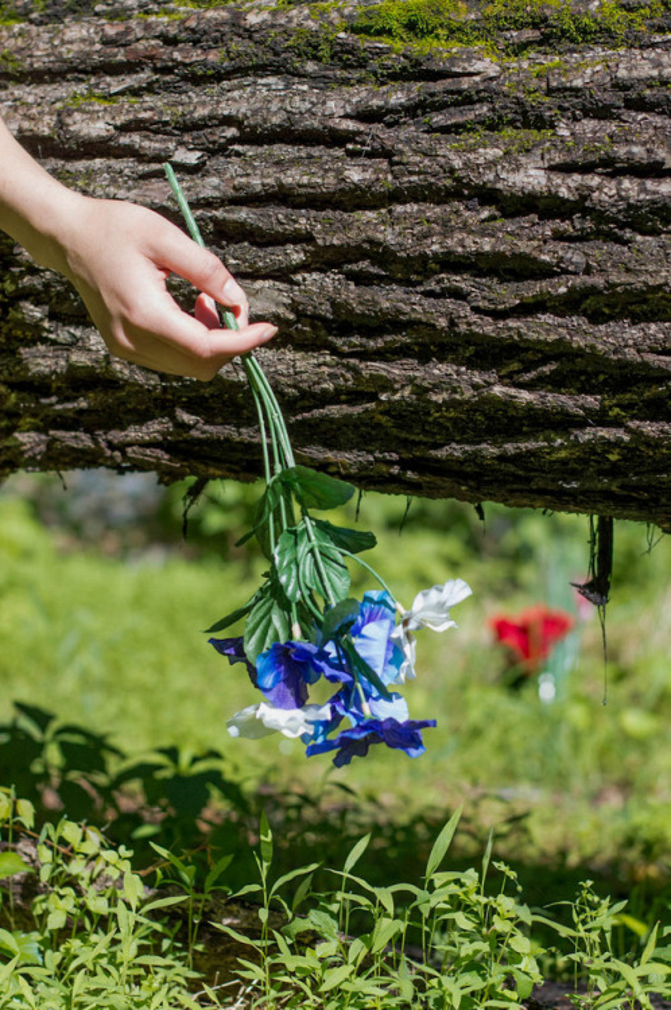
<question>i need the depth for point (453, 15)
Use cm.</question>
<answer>approx. 93.4 cm</answer>
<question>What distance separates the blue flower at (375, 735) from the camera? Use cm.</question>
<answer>approx. 78.5 cm</answer>
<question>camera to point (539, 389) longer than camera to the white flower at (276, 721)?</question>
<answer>yes</answer>
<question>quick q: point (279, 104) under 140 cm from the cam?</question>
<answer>yes</answer>
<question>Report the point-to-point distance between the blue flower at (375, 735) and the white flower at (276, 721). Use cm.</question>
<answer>approx. 5.9 cm</answer>
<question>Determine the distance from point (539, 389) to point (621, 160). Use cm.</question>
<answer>approx. 15.9 cm</answer>
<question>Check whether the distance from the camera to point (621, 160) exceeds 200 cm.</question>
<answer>no</answer>
